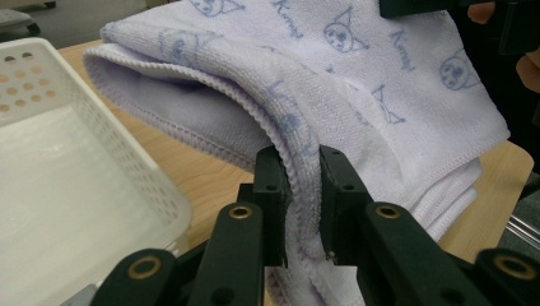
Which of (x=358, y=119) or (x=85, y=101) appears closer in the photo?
(x=358, y=119)

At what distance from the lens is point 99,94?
36.8 centimetres

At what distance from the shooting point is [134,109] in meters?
0.120

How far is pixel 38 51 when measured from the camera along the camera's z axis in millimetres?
294

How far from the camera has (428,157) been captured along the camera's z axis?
0.173m

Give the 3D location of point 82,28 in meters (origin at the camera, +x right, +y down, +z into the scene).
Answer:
(-1.084, -0.718, 1.579)

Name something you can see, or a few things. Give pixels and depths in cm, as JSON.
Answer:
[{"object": "stitched hem", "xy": [299, 191], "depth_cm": 9.3}]

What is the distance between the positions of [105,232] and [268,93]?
23.0 cm

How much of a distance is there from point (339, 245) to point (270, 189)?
0.086 ft

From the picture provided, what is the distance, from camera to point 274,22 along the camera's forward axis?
0.152 meters

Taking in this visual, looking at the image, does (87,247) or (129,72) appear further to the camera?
(87,247)

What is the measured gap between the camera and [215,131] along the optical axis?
0.357 feet

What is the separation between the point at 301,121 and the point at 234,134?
2.9 cm

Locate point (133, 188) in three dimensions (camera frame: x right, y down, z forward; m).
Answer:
(-0.138, 0.035, 0.276)

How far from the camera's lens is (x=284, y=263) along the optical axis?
8.7cm

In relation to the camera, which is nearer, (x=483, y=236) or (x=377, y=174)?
(x=377, y=174)

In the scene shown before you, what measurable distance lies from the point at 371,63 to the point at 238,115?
0.106 meters

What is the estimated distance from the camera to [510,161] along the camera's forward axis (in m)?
0.359
